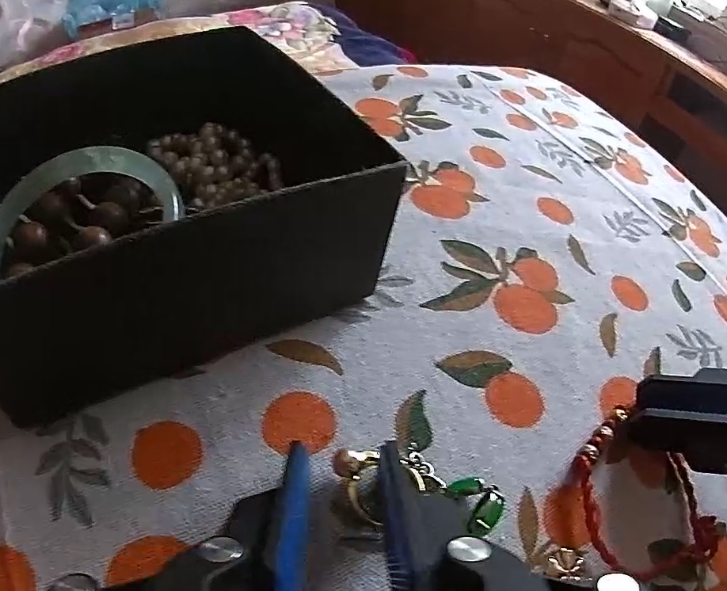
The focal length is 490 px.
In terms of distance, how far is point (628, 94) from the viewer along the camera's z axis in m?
1.072

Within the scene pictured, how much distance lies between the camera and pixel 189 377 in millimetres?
139

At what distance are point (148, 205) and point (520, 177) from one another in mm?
186

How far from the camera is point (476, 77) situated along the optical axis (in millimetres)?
329

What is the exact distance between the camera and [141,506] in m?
0.111

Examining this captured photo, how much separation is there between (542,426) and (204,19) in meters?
1.340

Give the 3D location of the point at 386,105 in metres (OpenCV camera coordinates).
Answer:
(0.014, -0.113, 0.275)

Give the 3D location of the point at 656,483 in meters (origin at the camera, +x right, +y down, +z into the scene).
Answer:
(0.104, 0.063, 0.139)

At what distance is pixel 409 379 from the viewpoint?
0.498ft

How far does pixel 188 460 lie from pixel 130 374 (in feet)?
0.099

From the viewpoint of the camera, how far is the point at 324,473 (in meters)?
0.127

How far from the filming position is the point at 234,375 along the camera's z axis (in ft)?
0.468

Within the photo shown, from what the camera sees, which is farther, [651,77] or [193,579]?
[651,77]

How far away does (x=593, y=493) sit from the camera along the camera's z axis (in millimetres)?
134

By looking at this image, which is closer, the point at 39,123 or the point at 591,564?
the point at 591,564

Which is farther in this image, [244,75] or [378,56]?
[378,56]

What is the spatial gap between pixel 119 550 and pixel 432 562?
0.082 meters
